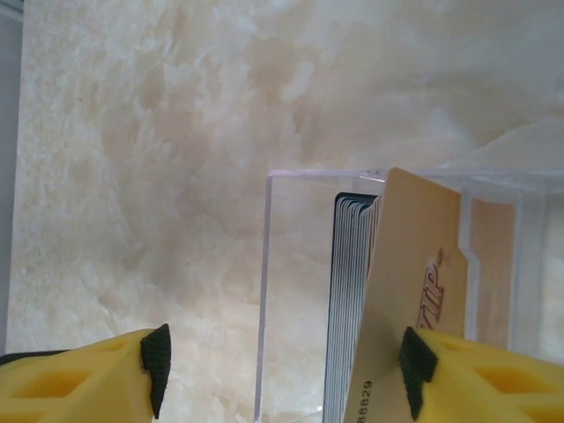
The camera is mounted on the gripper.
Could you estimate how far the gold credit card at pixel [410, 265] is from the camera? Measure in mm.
113 millimetres or so.
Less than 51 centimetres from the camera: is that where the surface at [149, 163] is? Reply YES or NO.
YES
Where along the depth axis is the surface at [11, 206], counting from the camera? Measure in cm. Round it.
55 centimetres or so.
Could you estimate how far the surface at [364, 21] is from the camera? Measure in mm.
Looks like 178 millimetres.
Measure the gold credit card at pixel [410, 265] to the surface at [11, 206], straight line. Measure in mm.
649 millimetres or so.
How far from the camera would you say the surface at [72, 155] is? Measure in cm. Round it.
Depth: 39 centimetres.
